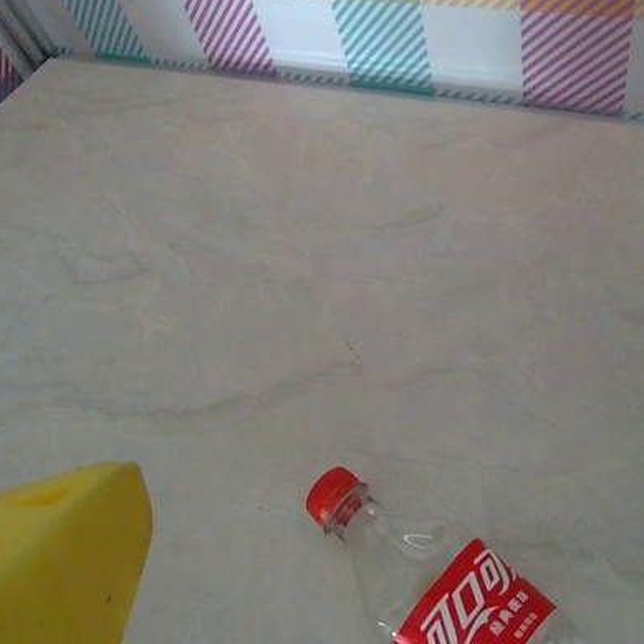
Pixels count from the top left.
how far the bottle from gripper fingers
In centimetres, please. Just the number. 22.7
